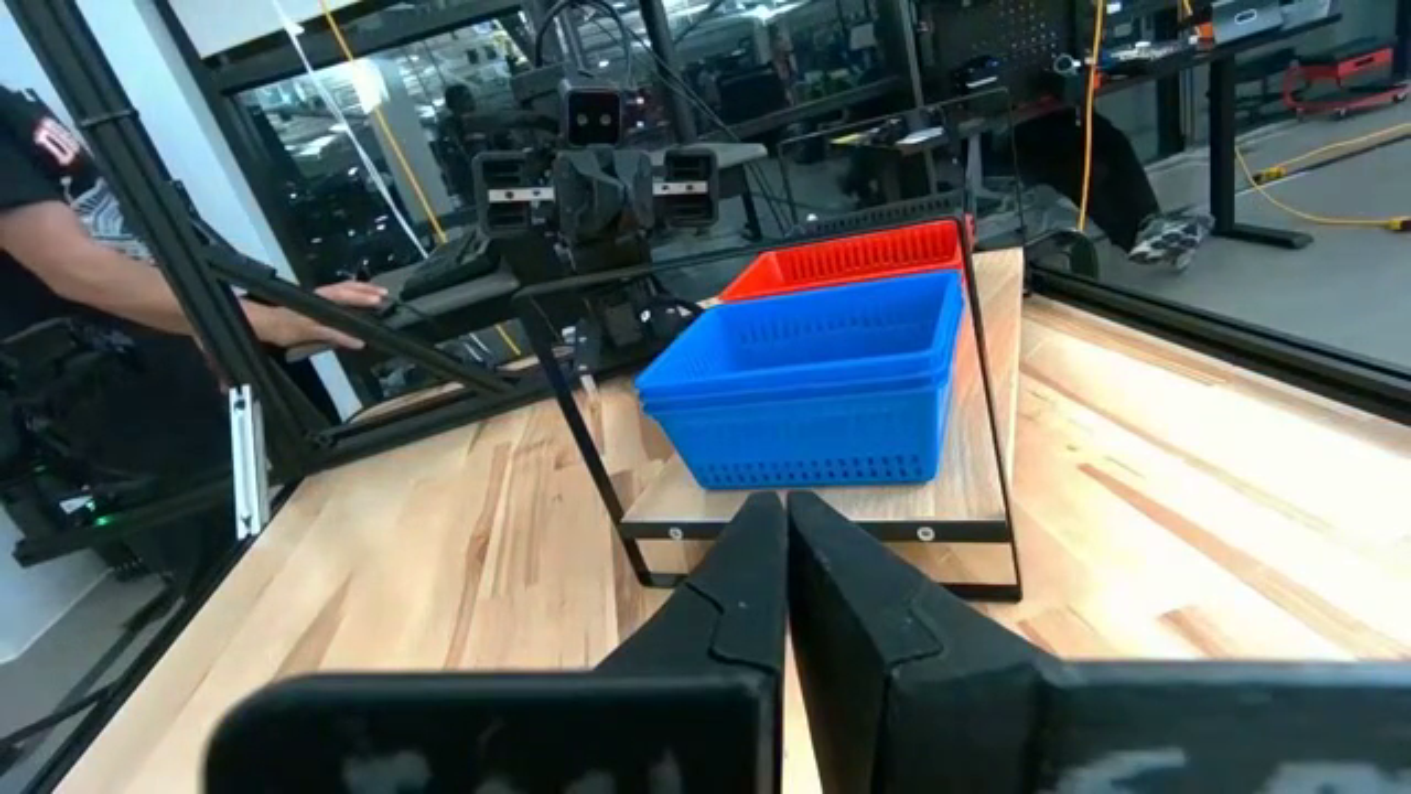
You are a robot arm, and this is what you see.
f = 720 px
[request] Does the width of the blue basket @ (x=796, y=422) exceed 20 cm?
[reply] No
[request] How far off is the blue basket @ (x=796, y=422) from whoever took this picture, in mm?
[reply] 343 mm
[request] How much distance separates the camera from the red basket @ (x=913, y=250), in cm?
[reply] 51 cm
